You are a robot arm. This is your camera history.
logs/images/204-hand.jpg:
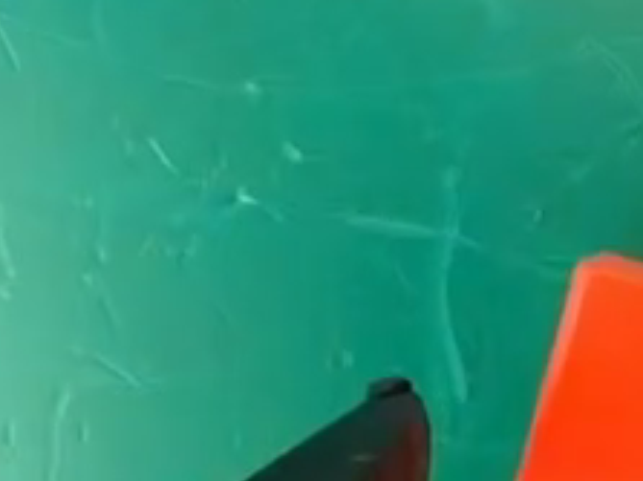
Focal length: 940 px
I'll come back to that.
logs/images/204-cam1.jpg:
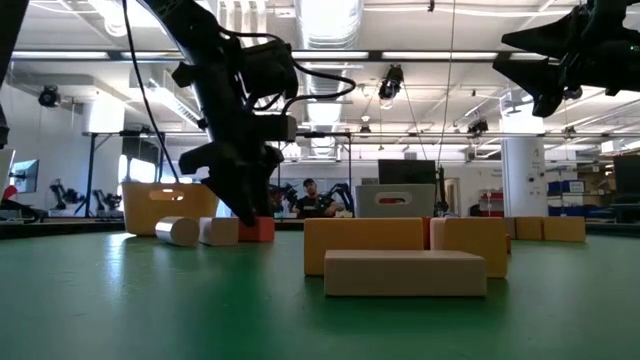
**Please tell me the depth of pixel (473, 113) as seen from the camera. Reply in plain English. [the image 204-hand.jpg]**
Maybe 131 millimeters.

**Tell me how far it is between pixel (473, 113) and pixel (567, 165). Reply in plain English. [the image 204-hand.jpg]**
About 15 millimeters apart.

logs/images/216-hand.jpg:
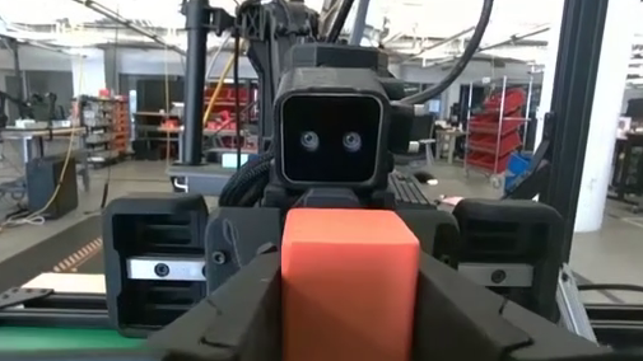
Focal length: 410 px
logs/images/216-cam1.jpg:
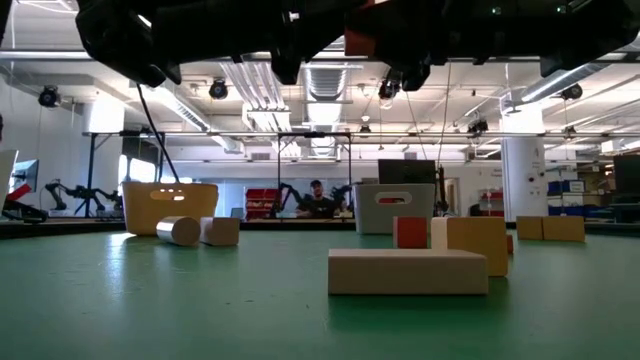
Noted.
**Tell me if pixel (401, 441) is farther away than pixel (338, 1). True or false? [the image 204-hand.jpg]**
false

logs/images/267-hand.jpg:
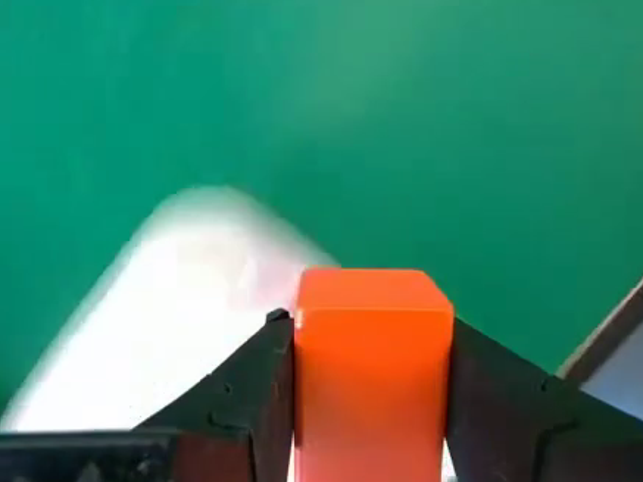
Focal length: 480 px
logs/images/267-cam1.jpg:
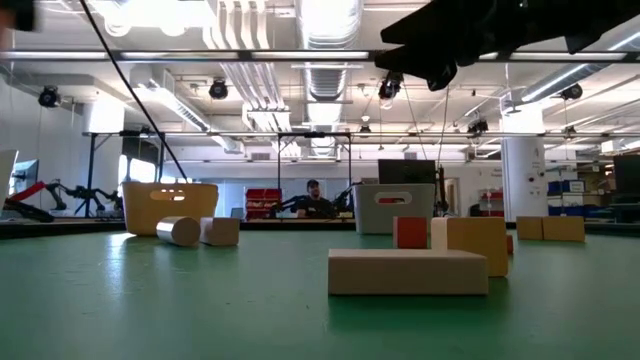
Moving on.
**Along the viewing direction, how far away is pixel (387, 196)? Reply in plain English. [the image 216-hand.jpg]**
About 195 millimeters.

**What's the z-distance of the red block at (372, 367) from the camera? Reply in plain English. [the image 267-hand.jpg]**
87 millimeters or so.

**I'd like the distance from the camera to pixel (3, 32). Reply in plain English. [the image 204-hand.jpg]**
Roughly 160 millimeters.

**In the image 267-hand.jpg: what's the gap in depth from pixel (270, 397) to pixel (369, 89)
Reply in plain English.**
My estimate is 172 millimeters.

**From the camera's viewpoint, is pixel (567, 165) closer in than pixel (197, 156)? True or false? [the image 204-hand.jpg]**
true

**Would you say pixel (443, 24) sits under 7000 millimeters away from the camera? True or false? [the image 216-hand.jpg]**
true

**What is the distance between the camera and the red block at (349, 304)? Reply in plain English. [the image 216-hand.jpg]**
I'd estimate 89 millimeters.

